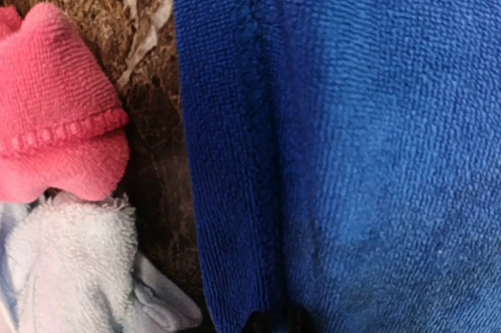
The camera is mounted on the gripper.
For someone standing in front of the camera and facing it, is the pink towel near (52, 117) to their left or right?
right
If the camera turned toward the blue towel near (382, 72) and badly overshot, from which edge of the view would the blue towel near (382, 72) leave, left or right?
left
